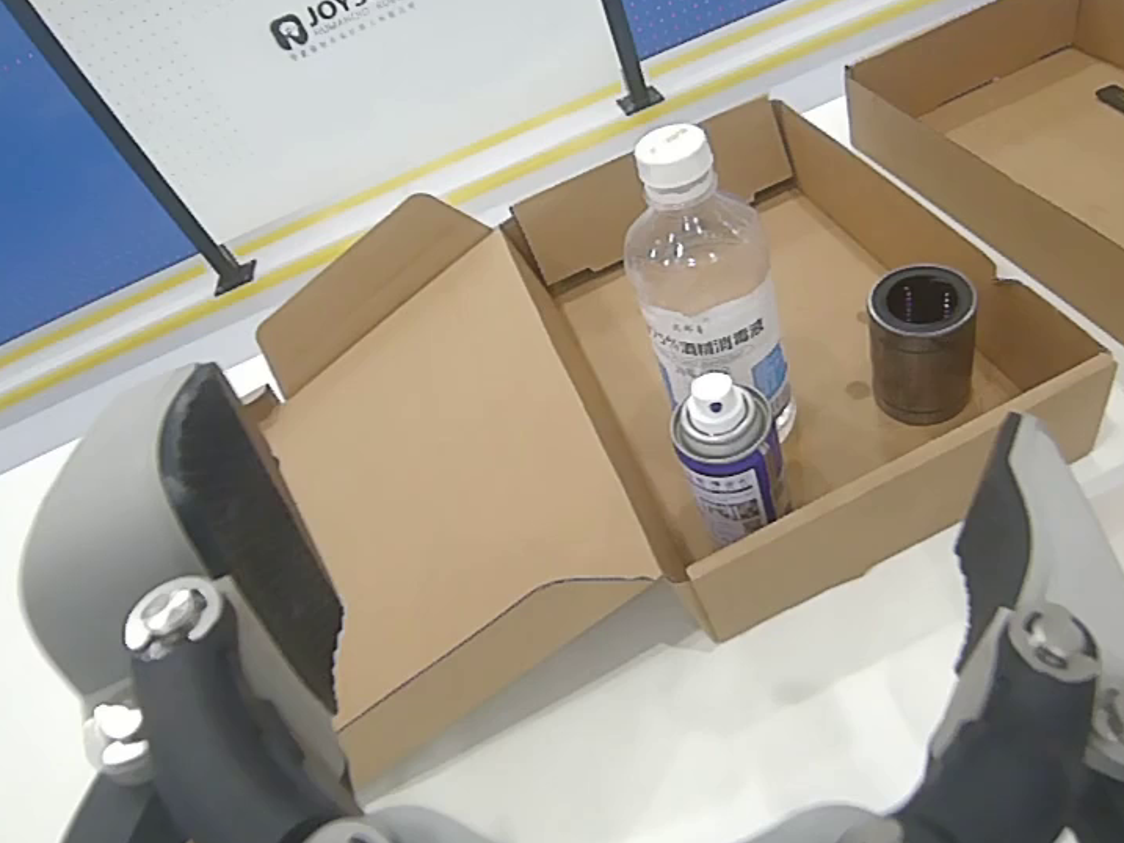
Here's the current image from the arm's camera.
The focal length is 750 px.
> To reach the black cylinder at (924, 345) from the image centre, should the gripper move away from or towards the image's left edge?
away from
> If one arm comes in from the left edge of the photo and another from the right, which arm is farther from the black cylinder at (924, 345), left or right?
left
